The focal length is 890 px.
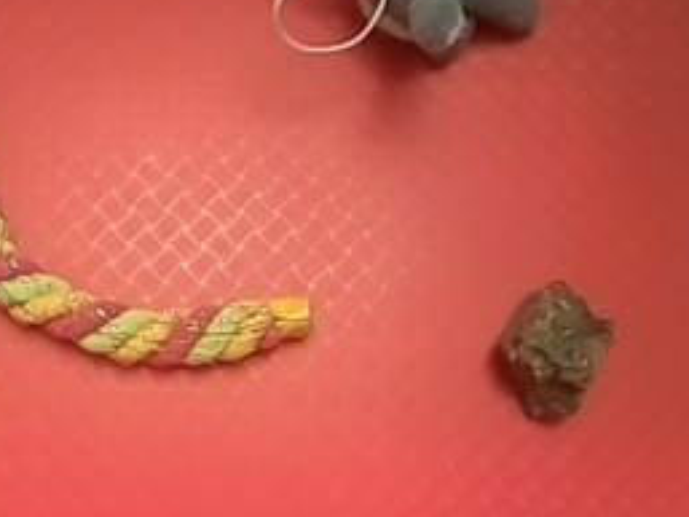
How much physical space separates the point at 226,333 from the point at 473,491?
0.09 meters

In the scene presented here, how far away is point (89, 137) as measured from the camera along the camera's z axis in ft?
0.96

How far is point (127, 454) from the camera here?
0.27 metres

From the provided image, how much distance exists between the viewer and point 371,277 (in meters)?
0.30

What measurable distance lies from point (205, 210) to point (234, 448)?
79mm

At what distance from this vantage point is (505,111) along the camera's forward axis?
1.060 ft

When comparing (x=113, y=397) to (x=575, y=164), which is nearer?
(x=113, y=397)

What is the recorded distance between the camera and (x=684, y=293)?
320 millimetres

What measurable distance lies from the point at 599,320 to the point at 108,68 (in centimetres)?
17.6

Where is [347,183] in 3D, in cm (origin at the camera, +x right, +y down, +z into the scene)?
(0.1, -2.5, 30.6)

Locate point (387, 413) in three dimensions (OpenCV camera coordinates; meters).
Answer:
(0.015, 0.049, 0.290)

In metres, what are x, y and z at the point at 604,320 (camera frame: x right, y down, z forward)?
(0.079, 0.019, 0.292)

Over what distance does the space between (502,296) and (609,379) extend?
0.04m

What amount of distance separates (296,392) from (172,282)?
5.3 cm

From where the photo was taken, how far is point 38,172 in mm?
286

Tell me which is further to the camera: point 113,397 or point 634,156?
point 634,156

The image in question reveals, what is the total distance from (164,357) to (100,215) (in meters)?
0.05

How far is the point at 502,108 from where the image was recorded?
323mm

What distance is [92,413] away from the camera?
0.27 metres

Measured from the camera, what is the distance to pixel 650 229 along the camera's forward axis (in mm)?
323
